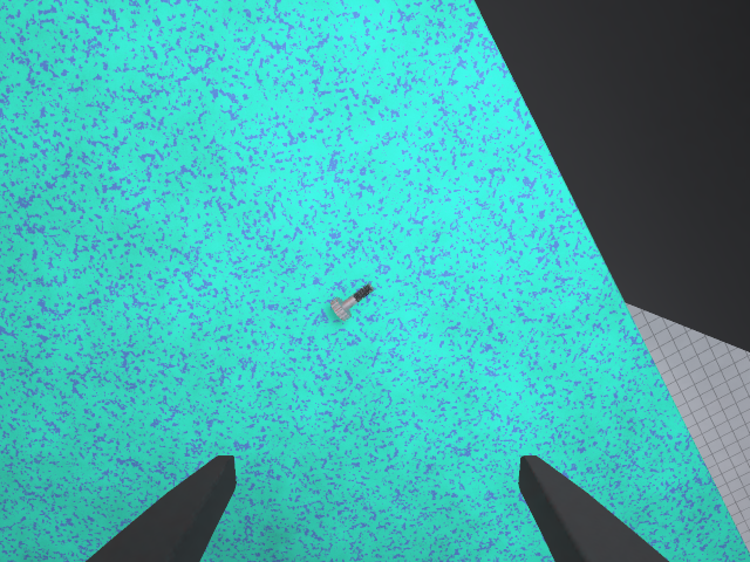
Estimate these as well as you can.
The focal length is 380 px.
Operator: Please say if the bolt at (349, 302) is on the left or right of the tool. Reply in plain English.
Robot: Left!
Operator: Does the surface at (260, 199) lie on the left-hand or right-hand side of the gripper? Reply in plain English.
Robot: Looks like left.
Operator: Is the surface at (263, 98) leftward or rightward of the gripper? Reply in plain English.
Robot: Left!
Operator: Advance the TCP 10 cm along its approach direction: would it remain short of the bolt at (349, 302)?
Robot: yes
